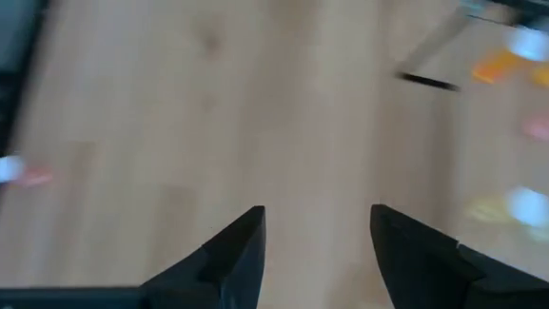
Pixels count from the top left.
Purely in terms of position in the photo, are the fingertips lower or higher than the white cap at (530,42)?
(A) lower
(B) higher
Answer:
(A)
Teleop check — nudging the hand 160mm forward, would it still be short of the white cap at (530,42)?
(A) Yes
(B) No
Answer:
(A)
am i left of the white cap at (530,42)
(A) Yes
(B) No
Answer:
(A)
